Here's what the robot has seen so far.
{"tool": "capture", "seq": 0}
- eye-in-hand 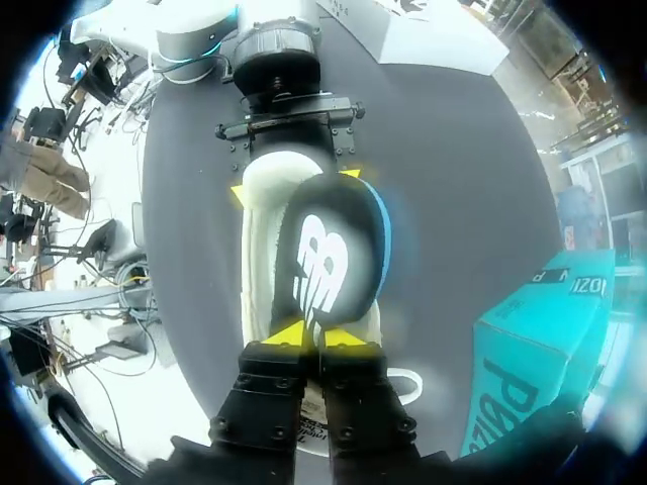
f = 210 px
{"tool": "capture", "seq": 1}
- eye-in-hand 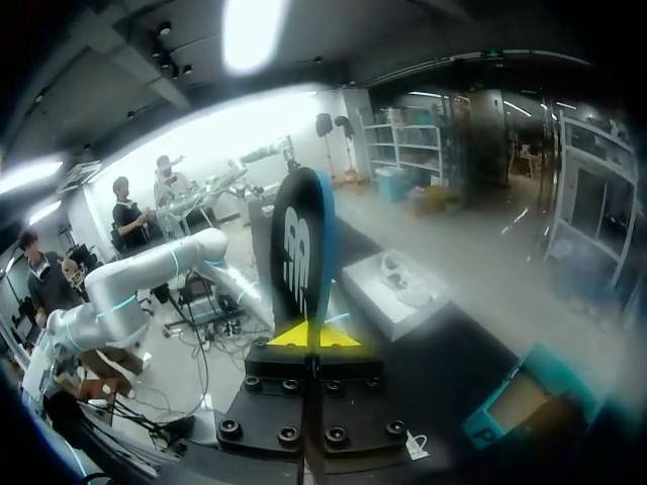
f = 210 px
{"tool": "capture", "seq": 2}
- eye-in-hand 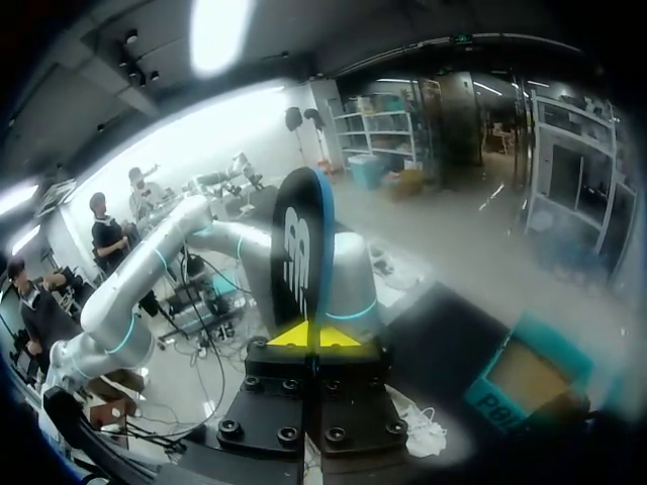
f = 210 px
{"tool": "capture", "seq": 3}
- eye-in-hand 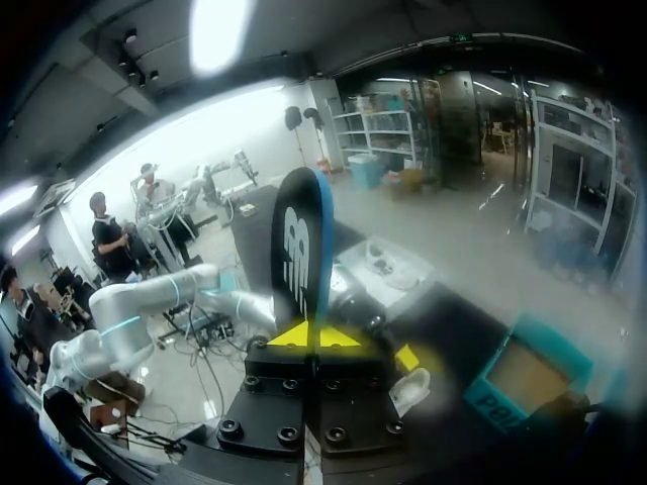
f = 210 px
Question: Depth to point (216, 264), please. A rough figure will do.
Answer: 115 inches

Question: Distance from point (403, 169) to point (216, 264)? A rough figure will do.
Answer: 130 inches

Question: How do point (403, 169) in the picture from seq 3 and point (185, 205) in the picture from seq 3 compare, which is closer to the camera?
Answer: point (185, 205) in the picture from seq 3

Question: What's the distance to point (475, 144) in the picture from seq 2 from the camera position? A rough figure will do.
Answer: 146 inches

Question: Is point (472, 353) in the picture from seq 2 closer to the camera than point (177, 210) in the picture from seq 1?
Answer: yes

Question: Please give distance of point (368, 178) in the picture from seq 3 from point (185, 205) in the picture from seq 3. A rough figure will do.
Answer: 127 inches

